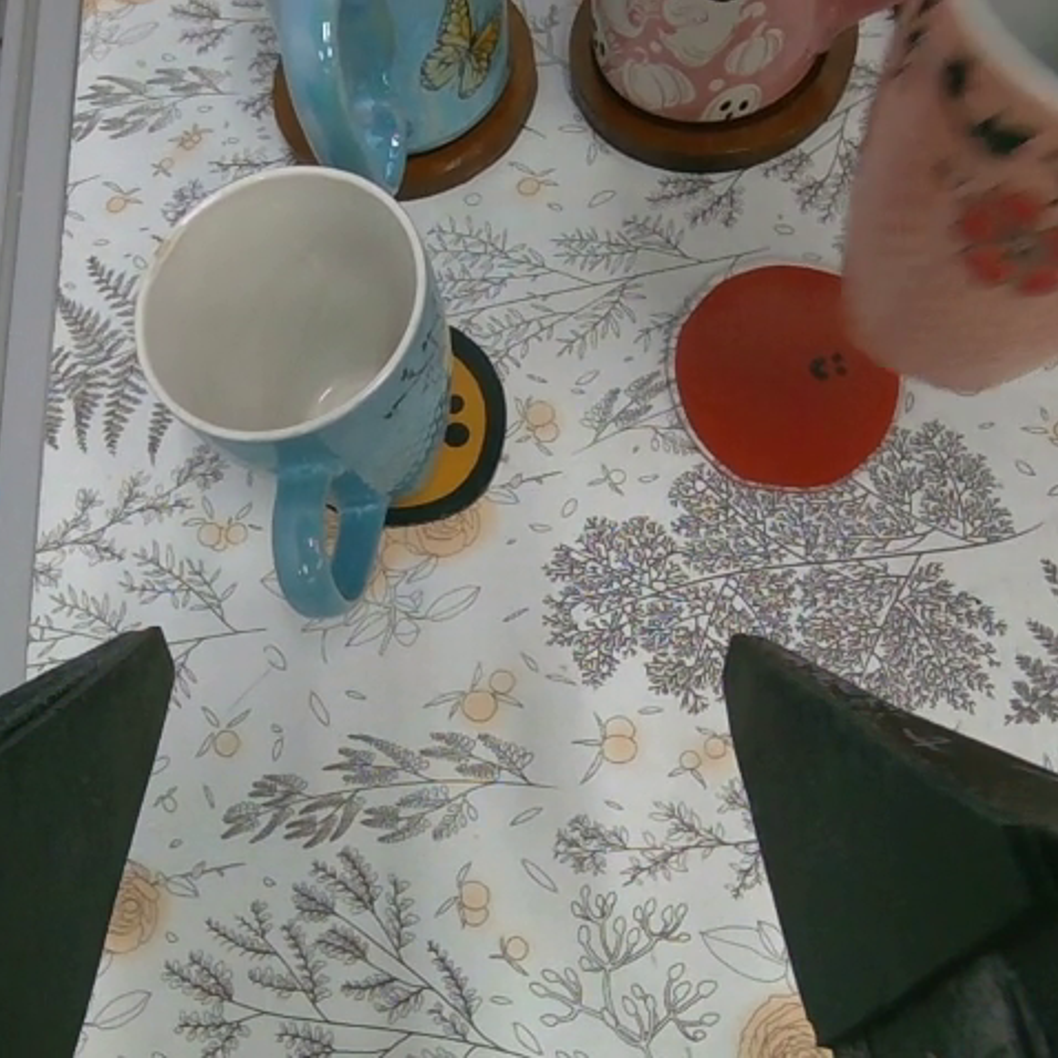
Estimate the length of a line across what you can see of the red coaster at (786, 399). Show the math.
Real size ≈ 8.3 cm
Opposite edges: (722, 285), (840, 479)
Size in the image = √((840 − 722)² + (479 − 285)²) = 227 px
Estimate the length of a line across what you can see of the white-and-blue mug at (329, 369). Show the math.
Real size ≈ 7.0 cm
Opposite edges: (214, 443), (440, 298)
Size in the image = √((440 − 214)² + (443 − 298)²) = 269 px
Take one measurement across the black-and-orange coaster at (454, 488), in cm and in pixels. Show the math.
Real size ≈ 6.4 cm
Opposite edges: (431, 522), (488, 361)
Size in the image = √((488 − 431)² + (522 − 361)²) = 171 px
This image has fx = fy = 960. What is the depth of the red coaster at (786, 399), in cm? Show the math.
Distance = focal length × real size / size in the image = 960 × 8.3 / 227 = 35.1 cm
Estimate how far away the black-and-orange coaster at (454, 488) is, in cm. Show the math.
Distance = focal length × real size / size in the image = 960 × 6.4 / 171 = 35.9 cm
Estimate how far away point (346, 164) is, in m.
0.304
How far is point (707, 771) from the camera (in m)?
0.302
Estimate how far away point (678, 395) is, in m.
0.338
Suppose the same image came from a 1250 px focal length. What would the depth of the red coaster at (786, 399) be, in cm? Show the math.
Distance = focal length × real size / size in the image = 1250 × 8.3 / 227 = 45.7 cm
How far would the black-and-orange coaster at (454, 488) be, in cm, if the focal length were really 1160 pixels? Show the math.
Distance = focal length × real size / size in the image = 1160 × 6.4 / 171 = 43.4 cm
